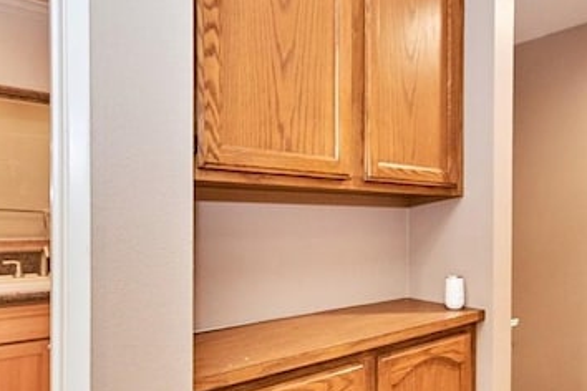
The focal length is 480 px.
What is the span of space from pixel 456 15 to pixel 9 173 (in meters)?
2.36

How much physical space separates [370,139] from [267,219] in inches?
18.3

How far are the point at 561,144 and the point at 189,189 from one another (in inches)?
101

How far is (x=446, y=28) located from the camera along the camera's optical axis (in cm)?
181

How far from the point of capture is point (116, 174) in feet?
3.20

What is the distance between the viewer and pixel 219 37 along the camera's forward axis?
128cm

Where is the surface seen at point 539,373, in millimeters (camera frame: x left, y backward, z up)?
(-1605, -2800, -1164)

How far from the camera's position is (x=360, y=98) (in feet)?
5.18

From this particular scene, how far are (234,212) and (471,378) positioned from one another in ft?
3.50

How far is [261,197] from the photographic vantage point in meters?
1.72

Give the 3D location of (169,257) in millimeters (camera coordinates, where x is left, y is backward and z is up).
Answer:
(240, -1017, -130)

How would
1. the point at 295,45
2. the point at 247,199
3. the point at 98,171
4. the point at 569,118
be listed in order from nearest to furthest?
the point at 98,171
the point at 295,45
the point at 247,199
the point at 569,118

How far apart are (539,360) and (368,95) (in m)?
2.30

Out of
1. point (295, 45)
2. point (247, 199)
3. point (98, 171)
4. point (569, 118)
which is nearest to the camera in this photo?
point (98, 171)

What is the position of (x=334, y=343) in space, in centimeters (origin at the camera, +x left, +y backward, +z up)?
(-12, -134, -43)

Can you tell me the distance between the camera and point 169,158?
1035 millimetres

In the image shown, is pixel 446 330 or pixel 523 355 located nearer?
pixel 446 330

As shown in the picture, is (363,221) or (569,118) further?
(569,118)

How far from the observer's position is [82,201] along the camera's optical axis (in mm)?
936

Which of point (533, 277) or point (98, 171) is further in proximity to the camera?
point (533, 277)

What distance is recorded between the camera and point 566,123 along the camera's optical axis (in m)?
2.75

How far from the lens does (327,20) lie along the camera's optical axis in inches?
59.0

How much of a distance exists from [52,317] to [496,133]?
4.90 feet
